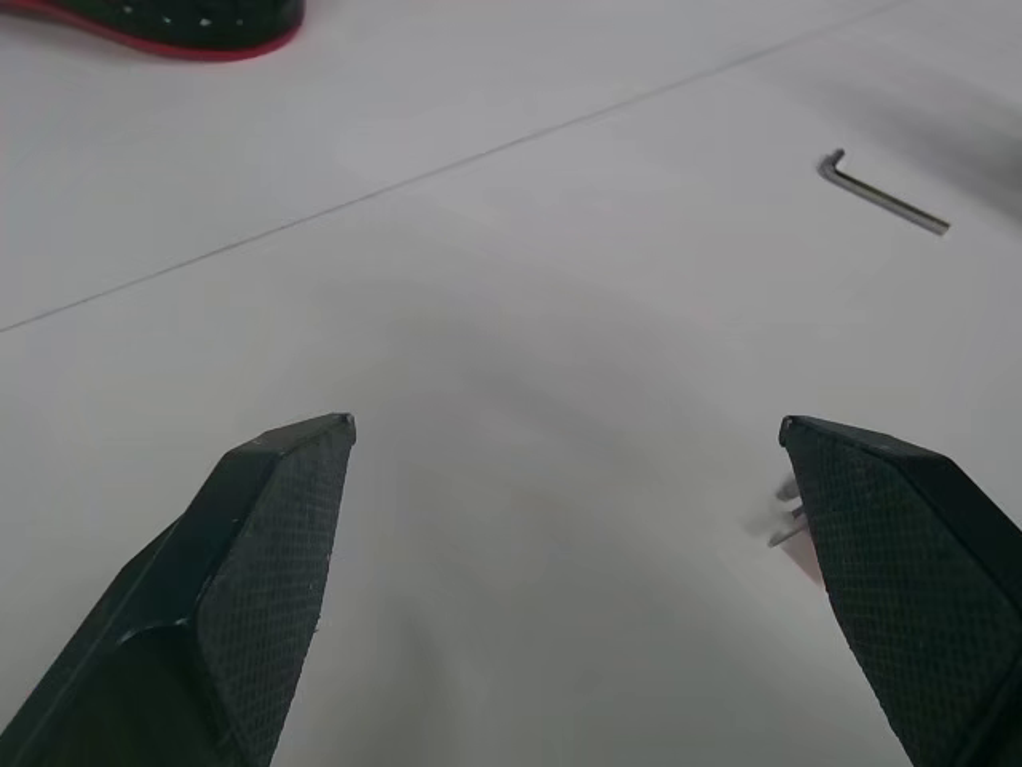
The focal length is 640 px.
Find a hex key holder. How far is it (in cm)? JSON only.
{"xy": [934, 224], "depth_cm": 31.3}
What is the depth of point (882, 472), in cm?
7.6
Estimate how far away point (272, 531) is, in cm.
7.0
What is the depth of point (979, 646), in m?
0.060
